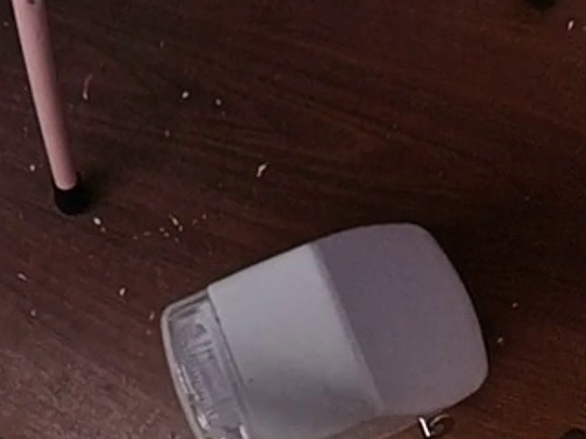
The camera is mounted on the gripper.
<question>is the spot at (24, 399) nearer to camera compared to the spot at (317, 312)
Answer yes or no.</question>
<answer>no</answer>
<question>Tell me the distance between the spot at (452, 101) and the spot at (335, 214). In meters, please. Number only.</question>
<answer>0.088</answer>
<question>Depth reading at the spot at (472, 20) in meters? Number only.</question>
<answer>0.330</answer>
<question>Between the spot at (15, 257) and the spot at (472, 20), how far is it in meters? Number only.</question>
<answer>0.307</answer>
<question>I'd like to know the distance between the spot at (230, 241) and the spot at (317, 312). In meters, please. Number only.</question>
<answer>0.216</answer>
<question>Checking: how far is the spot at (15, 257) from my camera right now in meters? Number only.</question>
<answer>0.355</answer>
